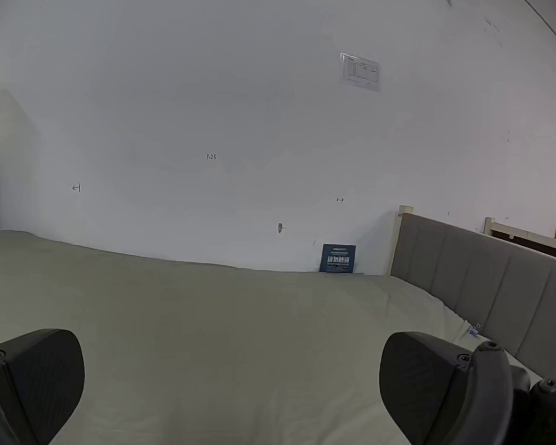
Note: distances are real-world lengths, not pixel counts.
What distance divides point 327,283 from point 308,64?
99.4 centimetres

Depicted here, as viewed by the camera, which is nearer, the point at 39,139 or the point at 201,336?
the point at 201,336

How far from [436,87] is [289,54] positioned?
0.899 m

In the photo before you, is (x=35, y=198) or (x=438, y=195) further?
(x=438, y=195)

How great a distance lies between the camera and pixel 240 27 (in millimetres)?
1009

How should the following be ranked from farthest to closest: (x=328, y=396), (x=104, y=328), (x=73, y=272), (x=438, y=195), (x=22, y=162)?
(x=438, y=195), (x=22, y=162), (x=73, y=272), (x=104, y=328), (x=328, y=396)

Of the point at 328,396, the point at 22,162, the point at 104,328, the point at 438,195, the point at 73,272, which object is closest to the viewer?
the point at 328,396

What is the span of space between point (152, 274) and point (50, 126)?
0.913 meters

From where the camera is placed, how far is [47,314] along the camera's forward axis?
1.577ft

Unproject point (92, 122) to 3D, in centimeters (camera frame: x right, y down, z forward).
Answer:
(-84.5, -45.6, 96.0)

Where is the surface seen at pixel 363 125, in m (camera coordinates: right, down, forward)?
(0.428, -0.460, 1.215)

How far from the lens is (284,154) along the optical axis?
116.7 centimetres

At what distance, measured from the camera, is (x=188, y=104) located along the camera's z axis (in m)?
1.040

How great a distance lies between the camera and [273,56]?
1.069 metres

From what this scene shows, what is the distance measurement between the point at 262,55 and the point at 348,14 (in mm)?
554

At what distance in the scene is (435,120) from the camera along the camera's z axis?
4.257ft

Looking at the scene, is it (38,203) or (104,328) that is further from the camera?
(38,203)

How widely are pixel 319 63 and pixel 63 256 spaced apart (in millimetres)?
1440

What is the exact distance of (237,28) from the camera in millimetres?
1008

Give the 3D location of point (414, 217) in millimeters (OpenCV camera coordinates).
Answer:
(642, -13, 1163)

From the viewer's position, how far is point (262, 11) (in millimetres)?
1010

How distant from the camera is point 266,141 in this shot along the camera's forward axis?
114.0 centimetres

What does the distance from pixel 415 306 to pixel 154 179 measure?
1170mm
